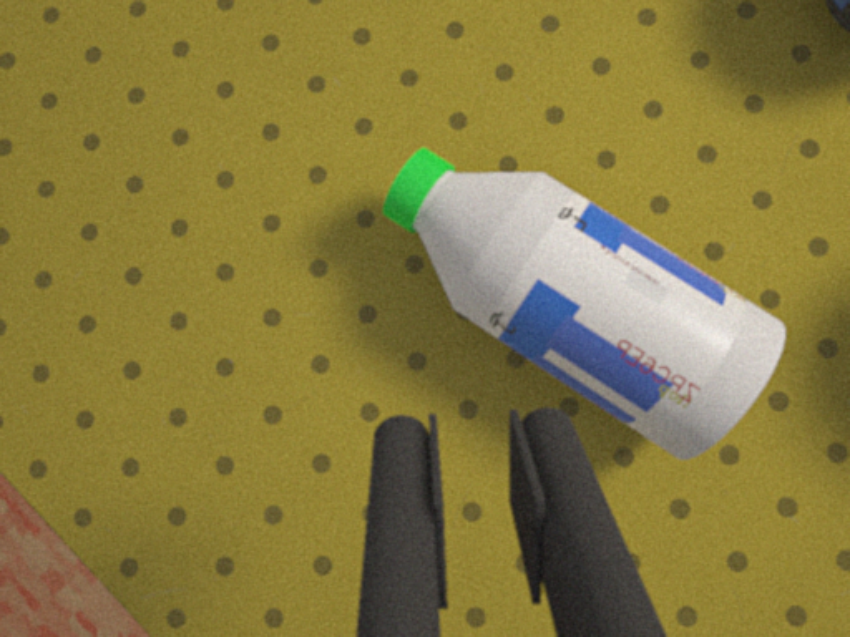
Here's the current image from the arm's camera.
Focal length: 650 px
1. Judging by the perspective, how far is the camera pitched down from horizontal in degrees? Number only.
83
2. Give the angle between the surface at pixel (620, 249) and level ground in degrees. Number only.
30
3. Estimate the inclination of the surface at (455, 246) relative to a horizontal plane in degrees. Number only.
45
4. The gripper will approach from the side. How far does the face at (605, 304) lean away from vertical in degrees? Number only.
82
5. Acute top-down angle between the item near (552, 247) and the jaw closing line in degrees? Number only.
37
